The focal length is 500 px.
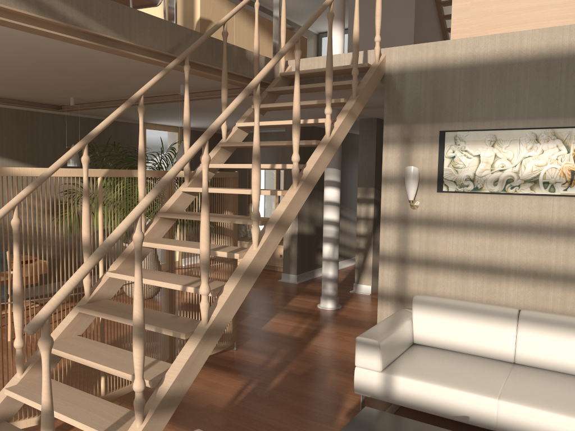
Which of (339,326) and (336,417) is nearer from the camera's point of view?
(336,417)

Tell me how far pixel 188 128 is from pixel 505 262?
8.44ft

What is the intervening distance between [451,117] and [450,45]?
0.56 m

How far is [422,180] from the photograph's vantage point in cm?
408

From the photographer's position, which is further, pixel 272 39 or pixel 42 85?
pixel 272 39

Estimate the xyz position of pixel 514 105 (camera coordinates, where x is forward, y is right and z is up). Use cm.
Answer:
(368, 168, 81)

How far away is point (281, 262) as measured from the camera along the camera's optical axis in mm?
8220

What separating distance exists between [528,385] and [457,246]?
127cm

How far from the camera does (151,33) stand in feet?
11.2

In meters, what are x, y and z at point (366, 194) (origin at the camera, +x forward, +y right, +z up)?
(6.79, 1.08, 0.29)

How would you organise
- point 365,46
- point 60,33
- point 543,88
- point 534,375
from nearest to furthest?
1. point 60,33
2. point 534,375
3. point 543,88
4. point 365,46

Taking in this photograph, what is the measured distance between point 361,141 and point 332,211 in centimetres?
134

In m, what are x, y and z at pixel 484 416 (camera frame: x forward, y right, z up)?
(2.85, 1.13, -1.15)

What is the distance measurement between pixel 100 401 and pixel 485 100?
3.30m

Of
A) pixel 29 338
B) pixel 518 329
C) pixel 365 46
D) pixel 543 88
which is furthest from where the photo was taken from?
pixel 365 46

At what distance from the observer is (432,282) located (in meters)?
4.09

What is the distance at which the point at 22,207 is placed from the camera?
2.87 meters

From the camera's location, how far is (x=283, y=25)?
4554 millimetres

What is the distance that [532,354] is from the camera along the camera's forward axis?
3258 mm

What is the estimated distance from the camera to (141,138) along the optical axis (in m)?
3.24

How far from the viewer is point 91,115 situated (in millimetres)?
6995

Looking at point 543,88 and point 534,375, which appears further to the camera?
point 543,88

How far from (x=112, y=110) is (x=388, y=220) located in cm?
395
